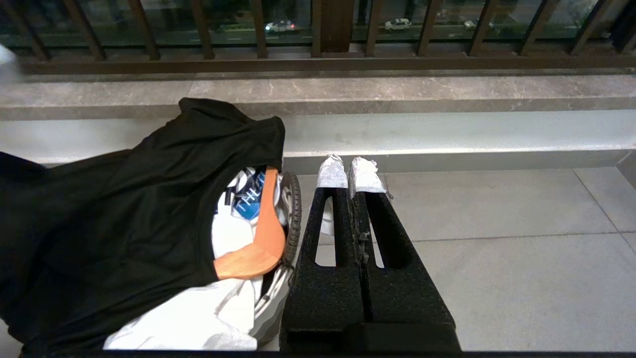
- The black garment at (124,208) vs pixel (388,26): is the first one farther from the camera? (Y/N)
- N
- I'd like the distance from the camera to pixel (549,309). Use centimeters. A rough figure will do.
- 73 centimeters
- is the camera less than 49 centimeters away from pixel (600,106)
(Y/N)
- N
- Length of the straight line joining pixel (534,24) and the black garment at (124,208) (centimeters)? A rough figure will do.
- 90 centimeters
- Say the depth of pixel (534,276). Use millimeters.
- 780 millimeters
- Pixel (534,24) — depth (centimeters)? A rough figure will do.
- 74 centimeters
